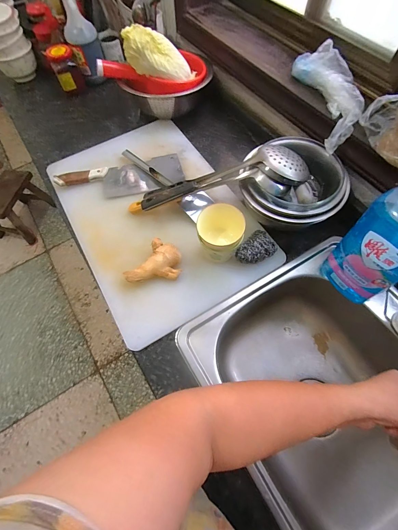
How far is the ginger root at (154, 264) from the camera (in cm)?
50.8
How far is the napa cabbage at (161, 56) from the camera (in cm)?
64.1
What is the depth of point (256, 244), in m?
0.50
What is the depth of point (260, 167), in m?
0.50
